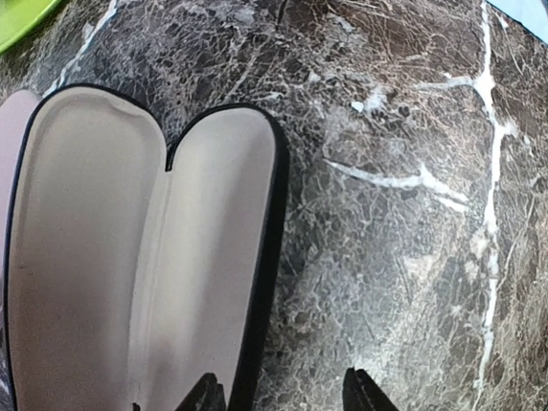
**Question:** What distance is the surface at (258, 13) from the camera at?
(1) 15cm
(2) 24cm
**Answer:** 1

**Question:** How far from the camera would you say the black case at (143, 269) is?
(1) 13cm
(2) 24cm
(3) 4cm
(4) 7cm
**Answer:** 1

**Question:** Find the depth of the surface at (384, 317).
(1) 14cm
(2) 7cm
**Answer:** 1

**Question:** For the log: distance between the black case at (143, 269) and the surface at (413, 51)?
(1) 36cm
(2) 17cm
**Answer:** 2

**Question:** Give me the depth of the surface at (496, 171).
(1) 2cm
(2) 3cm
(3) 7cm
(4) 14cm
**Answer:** 4

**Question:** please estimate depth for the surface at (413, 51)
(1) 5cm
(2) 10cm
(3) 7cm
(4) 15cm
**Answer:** 4

